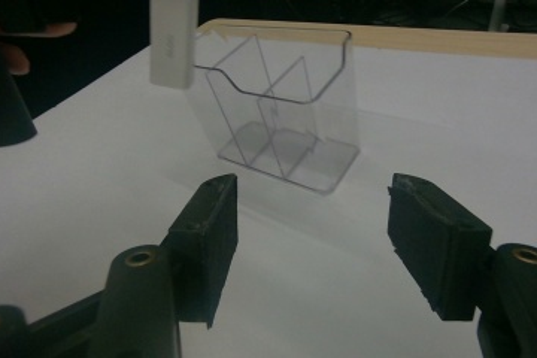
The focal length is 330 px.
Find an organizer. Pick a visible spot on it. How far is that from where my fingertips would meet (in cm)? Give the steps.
Where the fingertips would meet: pixel (311, 197), depth ≈ 11.2 cm
Organizer: pixel (276, 140), depth ≈ 23.3 cm
Forward = object depth - fingertip depth = 23.3 - 11.2 = 12.1 cm
Right of the fingertips ≈ -1.5 cm
Down from the fingertips ≈ -3.3 cm
Straight-line distance = √(forward² + right² + down²) = √(12.1² + (-1.5)² + (-3.3)²) = 12.6 cm
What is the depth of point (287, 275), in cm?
21.4
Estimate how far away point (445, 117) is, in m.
0.281
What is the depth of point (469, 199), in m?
0.222
